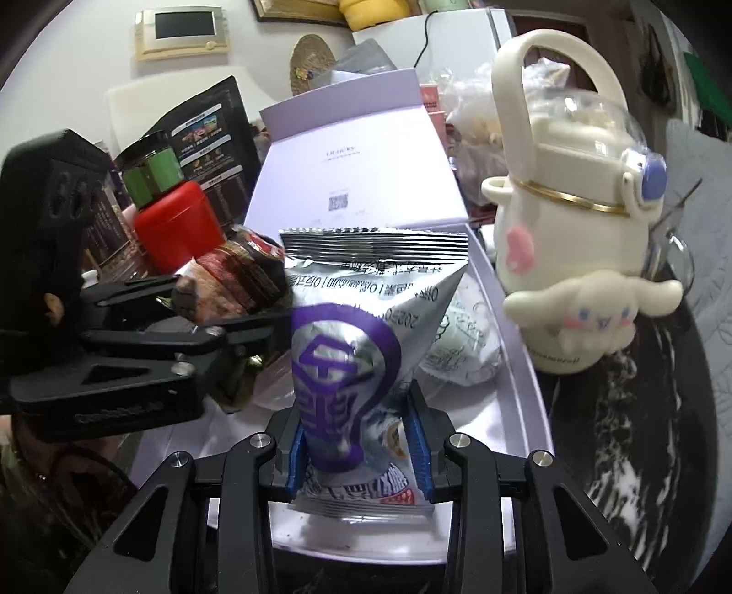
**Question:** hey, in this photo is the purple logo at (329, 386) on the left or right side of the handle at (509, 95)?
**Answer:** left

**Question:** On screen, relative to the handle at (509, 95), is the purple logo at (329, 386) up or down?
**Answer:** down

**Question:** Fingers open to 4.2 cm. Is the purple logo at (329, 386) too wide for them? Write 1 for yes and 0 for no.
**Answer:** 0

